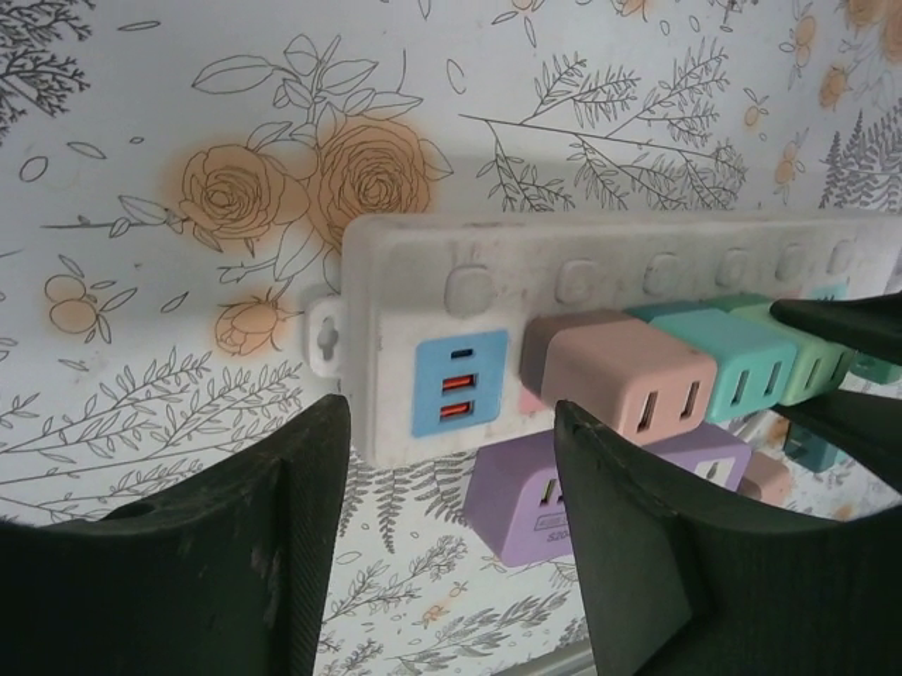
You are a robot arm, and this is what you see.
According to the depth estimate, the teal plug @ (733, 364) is 16.8cm from the camera.
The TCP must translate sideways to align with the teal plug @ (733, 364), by 8.6cm right.
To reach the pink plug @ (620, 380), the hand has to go right.
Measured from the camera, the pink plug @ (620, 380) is 14.9cm away.
